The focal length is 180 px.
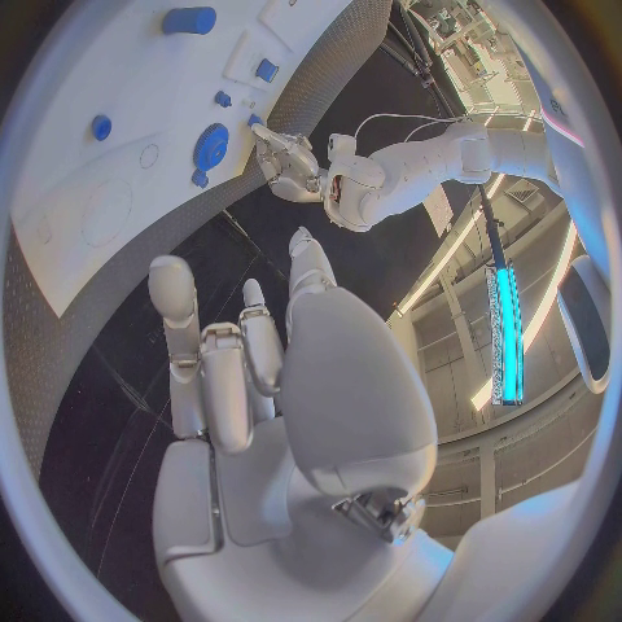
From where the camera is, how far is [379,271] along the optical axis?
1107 millimetres

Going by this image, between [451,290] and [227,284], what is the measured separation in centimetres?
306.0

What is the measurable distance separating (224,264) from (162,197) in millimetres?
670

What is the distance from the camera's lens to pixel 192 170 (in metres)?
0.19

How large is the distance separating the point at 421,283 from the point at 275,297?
2306 mm

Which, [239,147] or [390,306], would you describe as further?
[390,306]

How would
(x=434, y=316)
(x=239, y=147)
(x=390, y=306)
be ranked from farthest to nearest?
(x=434, y=316), (x=390, y=306), (x=239, y=147)

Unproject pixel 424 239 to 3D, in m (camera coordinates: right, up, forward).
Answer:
(0.843, 0.405, 1.034)

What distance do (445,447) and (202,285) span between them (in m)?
2.33

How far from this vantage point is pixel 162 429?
19.21 inches

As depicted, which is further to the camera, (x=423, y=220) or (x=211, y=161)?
(x=423, y=220)

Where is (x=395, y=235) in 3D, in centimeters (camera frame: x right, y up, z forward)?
(59.8, 39.8, 102.6)

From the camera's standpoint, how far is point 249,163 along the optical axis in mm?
349

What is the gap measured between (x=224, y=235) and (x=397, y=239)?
1052 millimetres

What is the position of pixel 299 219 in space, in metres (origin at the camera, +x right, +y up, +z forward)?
(-0.032, 0.423, 0.966)

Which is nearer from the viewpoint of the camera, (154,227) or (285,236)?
(154,227)

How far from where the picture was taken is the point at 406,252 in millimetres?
1066

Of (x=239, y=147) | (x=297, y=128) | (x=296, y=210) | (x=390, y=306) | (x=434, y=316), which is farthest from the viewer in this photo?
(x=434, y=316)

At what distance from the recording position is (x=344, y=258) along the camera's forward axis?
42.04 inches

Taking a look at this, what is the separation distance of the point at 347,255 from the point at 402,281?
45.1 centimetres

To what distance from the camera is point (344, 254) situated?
105.9 cm

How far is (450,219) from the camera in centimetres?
98.8

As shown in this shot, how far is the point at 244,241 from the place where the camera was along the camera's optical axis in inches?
35.03
